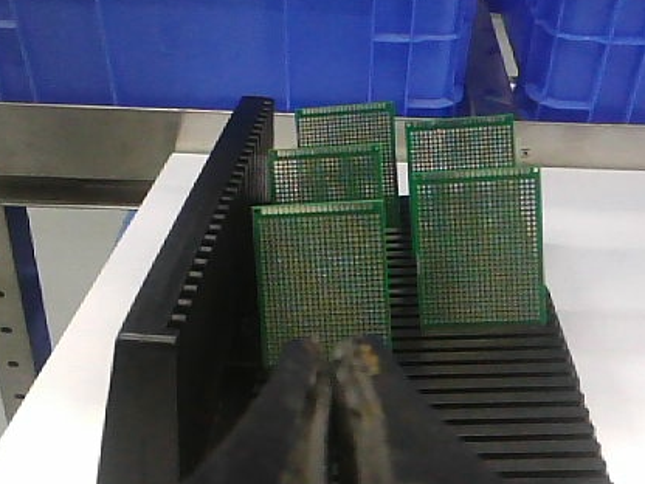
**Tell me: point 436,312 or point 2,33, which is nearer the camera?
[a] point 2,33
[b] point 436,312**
b

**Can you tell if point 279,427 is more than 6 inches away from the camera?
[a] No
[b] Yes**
a

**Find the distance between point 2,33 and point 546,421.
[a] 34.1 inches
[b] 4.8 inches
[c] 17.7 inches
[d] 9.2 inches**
c

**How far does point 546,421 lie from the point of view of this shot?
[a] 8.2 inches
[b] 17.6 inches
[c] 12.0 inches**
c

